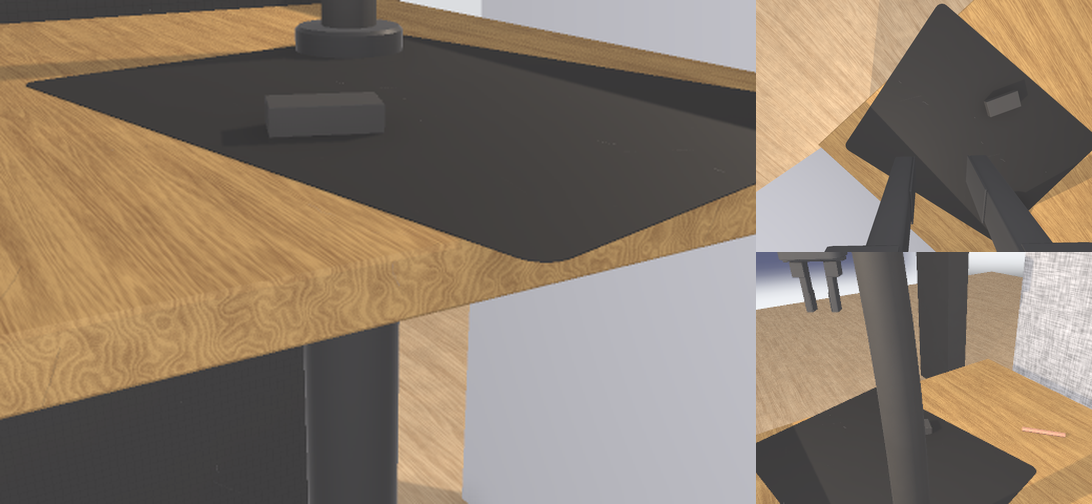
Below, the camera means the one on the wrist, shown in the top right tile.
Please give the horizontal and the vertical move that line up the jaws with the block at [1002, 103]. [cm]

right: 14.7 cm, up: 0.2 cm

